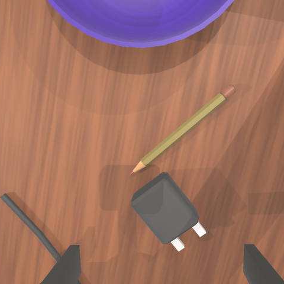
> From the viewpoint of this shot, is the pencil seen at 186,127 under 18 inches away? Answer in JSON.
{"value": true}
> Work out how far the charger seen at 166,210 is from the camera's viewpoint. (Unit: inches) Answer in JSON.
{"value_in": 7}
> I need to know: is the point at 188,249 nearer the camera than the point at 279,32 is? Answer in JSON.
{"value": false}
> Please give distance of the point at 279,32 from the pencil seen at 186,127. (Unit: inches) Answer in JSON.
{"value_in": 4}
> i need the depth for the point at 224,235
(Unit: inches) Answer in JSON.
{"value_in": 8}
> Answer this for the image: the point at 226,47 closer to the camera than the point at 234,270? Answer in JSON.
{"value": true}
